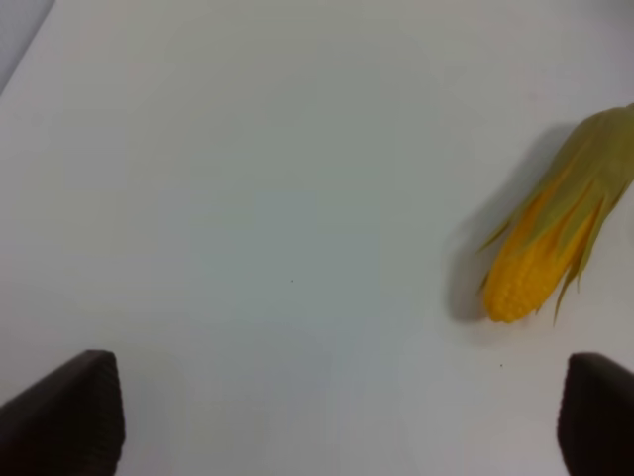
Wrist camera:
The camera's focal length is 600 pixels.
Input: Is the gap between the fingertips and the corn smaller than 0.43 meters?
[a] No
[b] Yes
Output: [b] Yes
